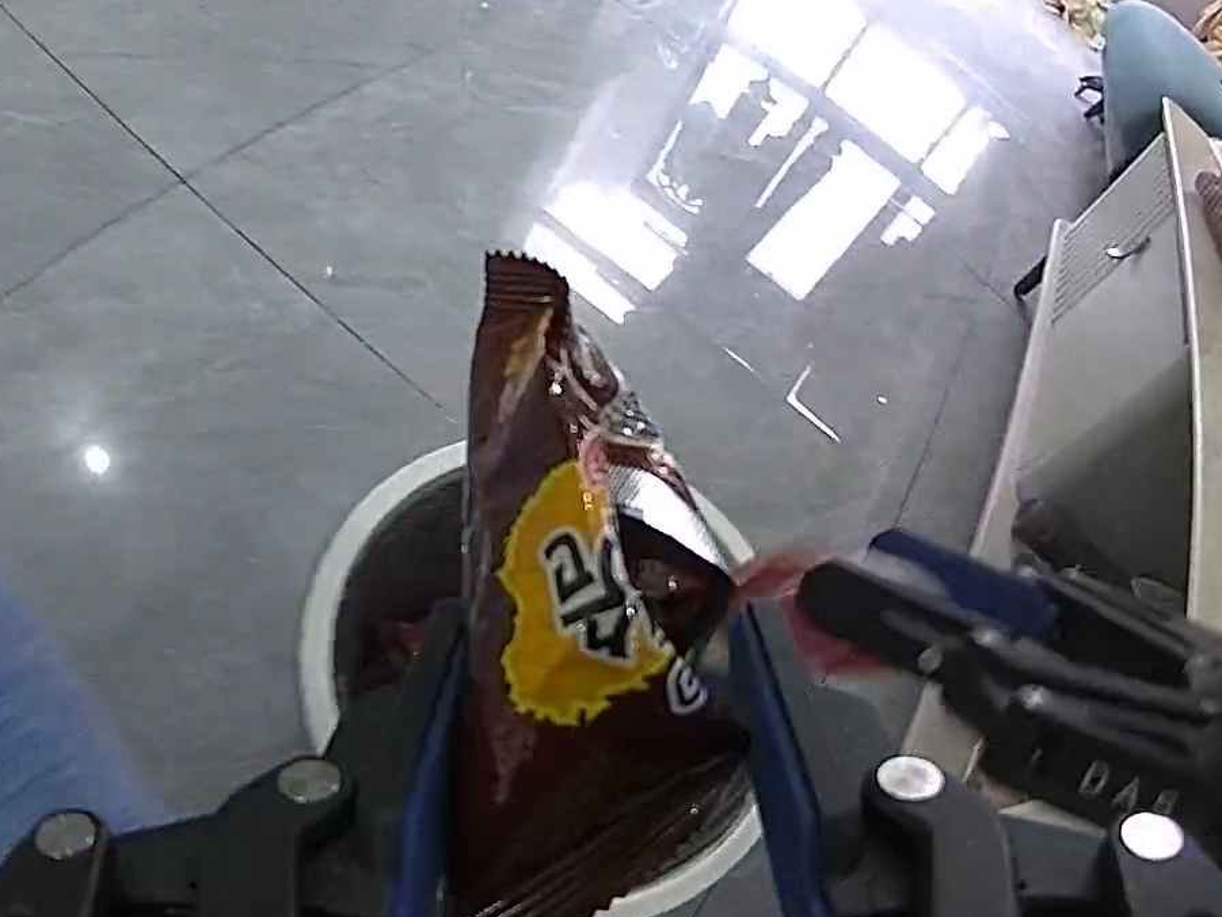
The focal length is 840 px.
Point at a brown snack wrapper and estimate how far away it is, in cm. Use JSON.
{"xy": [593, 748], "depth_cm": 9.8}
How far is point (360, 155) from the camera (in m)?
0.874
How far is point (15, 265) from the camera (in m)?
0.638
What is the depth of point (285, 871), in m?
0.071
